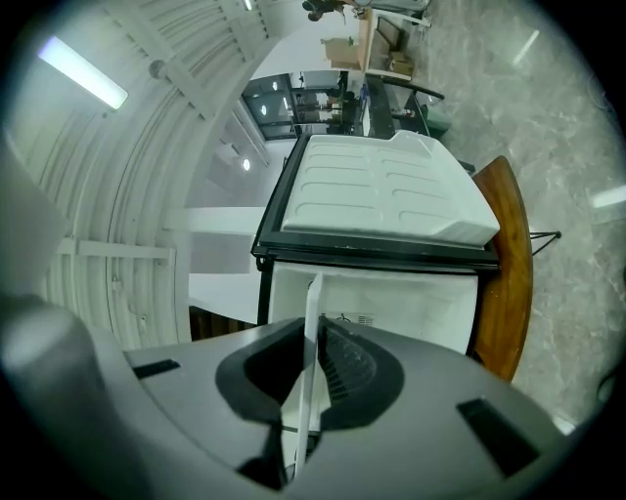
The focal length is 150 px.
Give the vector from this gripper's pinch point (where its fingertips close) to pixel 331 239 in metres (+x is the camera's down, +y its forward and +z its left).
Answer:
(-0.066, 0.098, -0.034)

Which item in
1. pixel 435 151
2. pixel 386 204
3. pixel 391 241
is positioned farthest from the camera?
pixel 435 151

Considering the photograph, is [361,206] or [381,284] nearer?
[361,206]

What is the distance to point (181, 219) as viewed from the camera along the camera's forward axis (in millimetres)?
1273

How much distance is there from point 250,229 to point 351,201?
1068mm

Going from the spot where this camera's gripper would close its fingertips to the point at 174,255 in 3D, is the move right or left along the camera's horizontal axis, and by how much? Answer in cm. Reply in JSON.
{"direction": "left", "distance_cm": 148.6}

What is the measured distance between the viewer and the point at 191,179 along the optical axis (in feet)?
4.418

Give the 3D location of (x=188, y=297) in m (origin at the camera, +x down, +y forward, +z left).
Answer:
(0.592, 1.467, 1.513)

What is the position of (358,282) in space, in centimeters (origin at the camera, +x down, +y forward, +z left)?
(10.4, 44.1, -14.5)

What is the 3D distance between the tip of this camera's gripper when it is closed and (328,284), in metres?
0.358

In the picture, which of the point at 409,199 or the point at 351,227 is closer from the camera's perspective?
the point at 351,227

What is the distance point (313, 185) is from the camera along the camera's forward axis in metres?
0.280

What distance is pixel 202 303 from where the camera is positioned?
1434 millimetres

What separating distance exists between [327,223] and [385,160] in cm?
26.6

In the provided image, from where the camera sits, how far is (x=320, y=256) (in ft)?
0.692

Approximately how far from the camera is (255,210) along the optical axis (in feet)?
3.794

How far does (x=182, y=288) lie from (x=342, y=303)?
189.0 centimetres

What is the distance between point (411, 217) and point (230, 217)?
51.94 inches

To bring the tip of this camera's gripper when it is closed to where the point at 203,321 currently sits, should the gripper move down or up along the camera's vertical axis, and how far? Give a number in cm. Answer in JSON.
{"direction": "down", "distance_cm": 100.0}

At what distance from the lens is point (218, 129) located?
1515 millimetres

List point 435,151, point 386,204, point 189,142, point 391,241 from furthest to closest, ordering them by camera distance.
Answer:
point 189,142, point 435,151, point 386,204, point 391,241

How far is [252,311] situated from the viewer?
1383 millimetres

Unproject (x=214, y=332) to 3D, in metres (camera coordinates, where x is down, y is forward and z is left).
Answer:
(1.299, 1.890, 1.506)

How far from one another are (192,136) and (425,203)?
256.5 cm

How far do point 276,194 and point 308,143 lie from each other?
0.789ft

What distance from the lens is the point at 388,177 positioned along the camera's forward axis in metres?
0.285

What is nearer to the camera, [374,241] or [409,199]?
[374,241]
